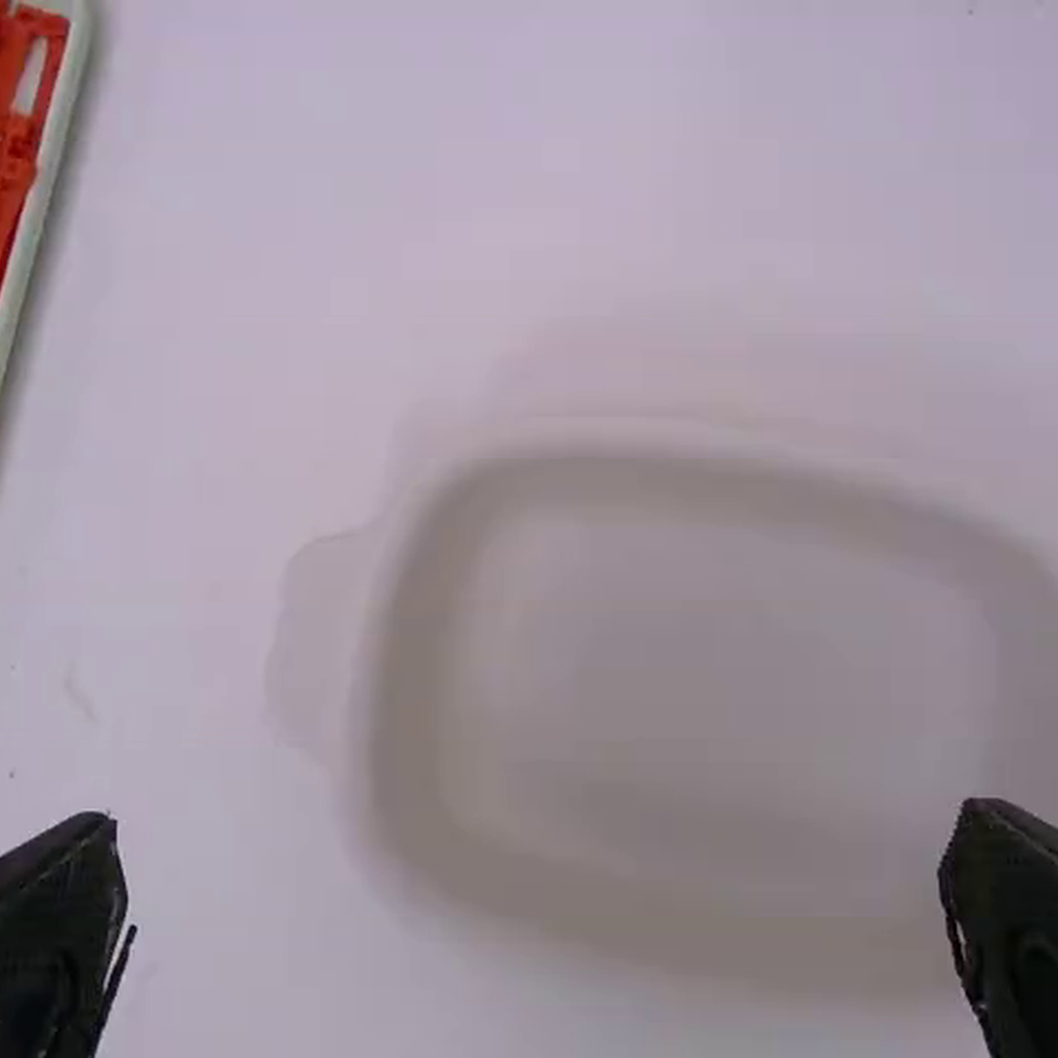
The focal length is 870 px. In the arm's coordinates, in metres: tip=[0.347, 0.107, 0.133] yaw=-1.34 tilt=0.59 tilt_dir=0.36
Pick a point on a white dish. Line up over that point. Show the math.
White dish: at (708, 664)
Going straight down, the gripper lands at: (594, 727)
Error right in the picture: about 0.034 m
Error up in the picture: about 0.019 m
Picture right, in the arm's axes = (cos(yaw), sin(yaw)) = (cos(-1.34), sin(-1.34)) = (0.229, -0.973)
Picture up, in the arm's axes = (-sin(yaw), cos(yaw)) = (0.973, 0.229)
Move = error right * picture right + error up * picture up = 0.034 * (0.229, -0.973) + 0.019 * (0.973, 0.229) = (0.026, -0.029) m
Goal = tip + move = (0.347, 0.107) + (0.026, -0.029) = (0.373, 0.078) m
Length of the move = sqrt(0.026^2 + (-0.029)^2) = 0.039 m
Lined up before moving (within 0.02 m)? 0.039 >= 0.02, so no
